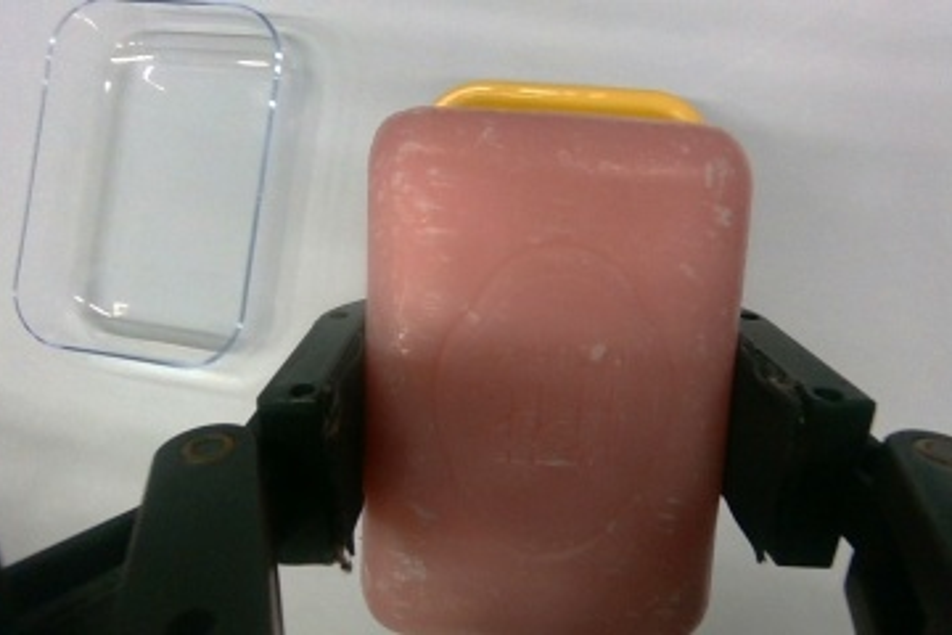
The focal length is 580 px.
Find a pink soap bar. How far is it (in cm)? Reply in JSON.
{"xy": [559, 220], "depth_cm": 6.6}
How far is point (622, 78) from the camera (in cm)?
20.9
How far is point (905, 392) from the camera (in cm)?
19.2
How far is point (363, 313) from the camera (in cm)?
8.3
